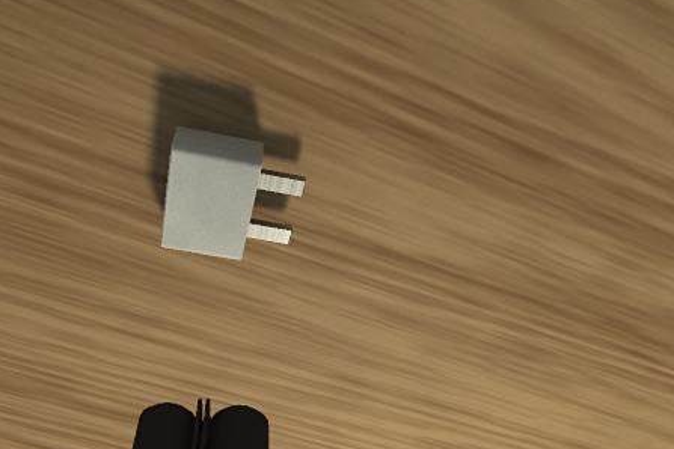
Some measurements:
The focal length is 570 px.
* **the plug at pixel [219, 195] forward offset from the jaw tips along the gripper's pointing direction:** 98 mm
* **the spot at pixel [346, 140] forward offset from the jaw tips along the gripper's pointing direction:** 116 mm
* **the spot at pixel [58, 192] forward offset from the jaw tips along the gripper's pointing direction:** 117 mm
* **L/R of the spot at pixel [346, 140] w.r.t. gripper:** right
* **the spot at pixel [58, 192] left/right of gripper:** left
